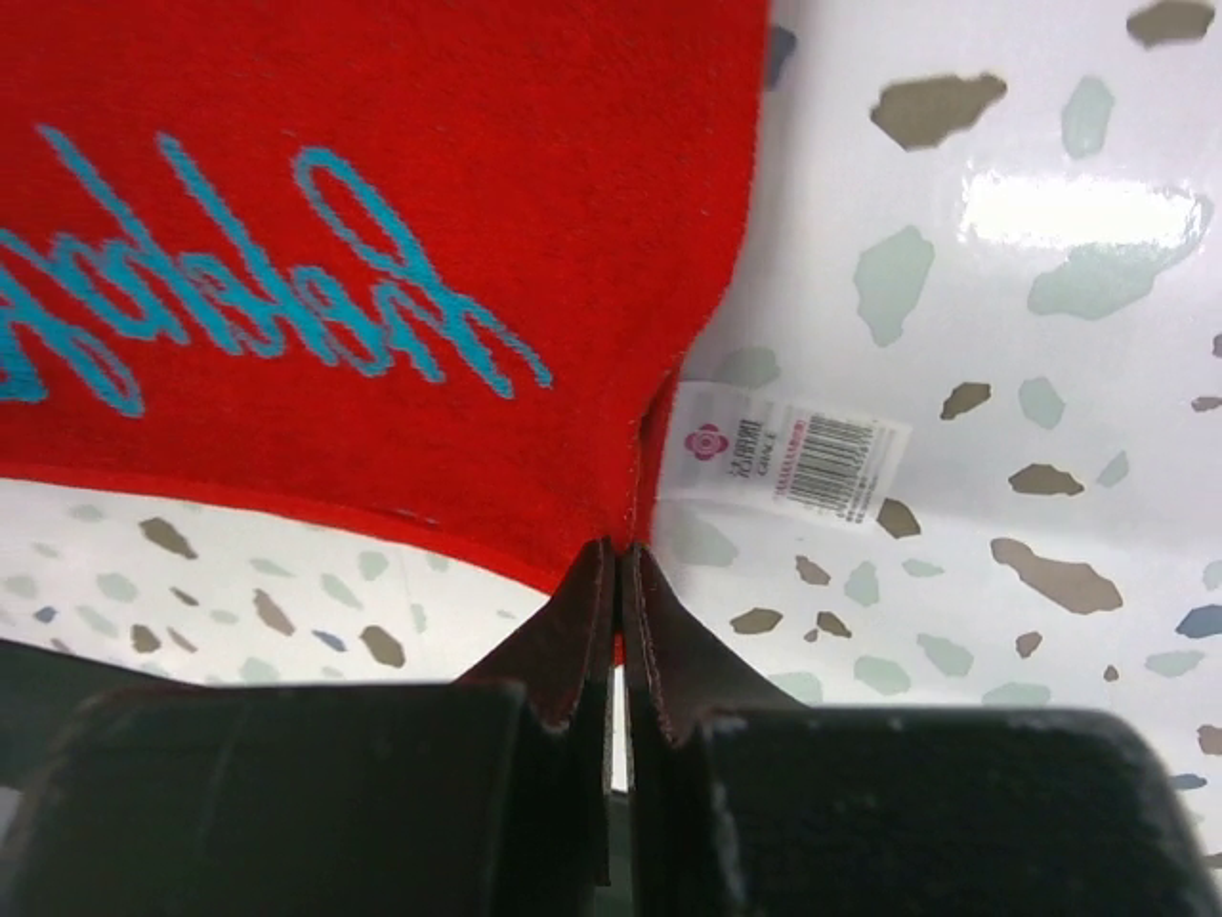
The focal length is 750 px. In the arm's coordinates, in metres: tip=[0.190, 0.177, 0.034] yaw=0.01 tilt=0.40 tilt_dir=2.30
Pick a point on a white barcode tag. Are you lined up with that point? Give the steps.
White barcode tag: at (739, 447)
Going straight down, the gripper lands at: (650, 489)
Offset right in the picture ≈ 0.018 m
Offset up in the picture ≈ 0.011 m
Picture right, in the arm's axes = (cos(yaw), sin(yaw)) = (cos(0.01), sin(0.01)) = (1.000, 0.010)
Picture up, in the arm's axes = (-sin(yaw), cos(yaw)) = (-0.010, 1.000)
Move = offset right × picture right + offset up × picture up = 0.018 × (1.000, 0.010) + 0.011 × (-0.010, 1.000) = (0.018, 0.011) m
Goal = tip + move = (0.190, 0.177) + (0.018, 0.011) = (0.208, 0.188) m
Distance to move = √(0.018² + 0.011²) = 0.021 m
Lined up (within 0.02 m)? 0.021 ≥ 0.02, so no
